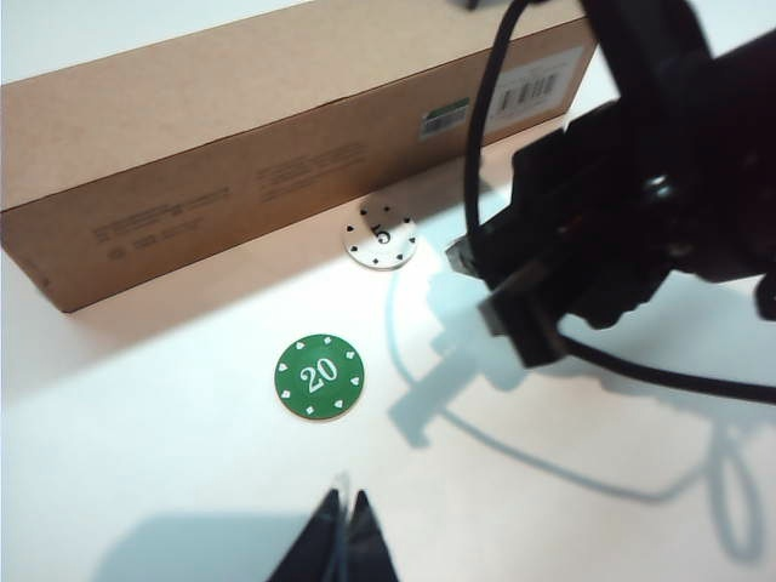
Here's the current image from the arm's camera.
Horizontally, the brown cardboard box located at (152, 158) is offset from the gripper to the left.
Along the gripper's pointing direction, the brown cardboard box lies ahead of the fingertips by 138 millimeters.
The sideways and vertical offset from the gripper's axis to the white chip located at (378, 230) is 2 millimeters left and 28 millimeters down.
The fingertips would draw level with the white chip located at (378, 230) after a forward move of 194 millimeters.
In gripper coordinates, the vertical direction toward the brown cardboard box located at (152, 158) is up.
